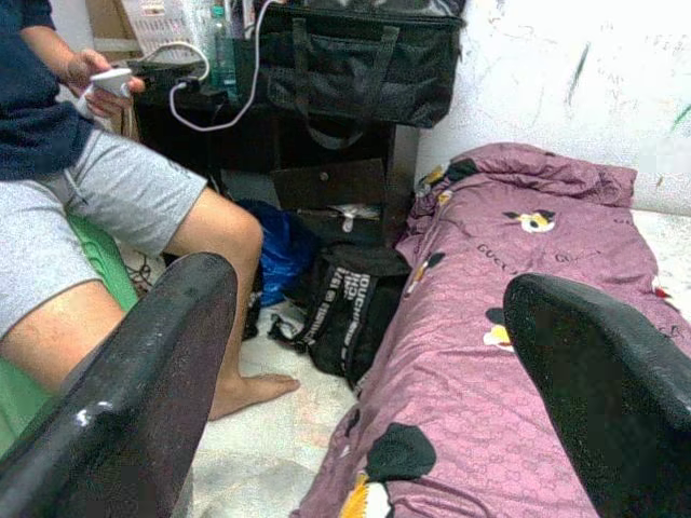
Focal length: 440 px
How far is it from the spot at [581, 216] over to the spot at [242, 15] in centimetres?
Answer: ~101.6 cm
Is the spot at [109, 255] more than 40 cm from where the picture was taken?
Answer: Yep
Tell me the distance between the camera and the spot at [242, 15]. [centimetres]
Answer: ~115.2 cm
Does the gap between the lens and the spot at [310, 431] exceed 70 cm?
Answer: Yep
How far is the spot at [224, 492] from me, looking through this camera in centimetres?
Answer: ~90.6 cm
How much more depth does the spot at [581, 216] have than the spot at [234, 274] in centimetres?
Answer: ~99.4 cm
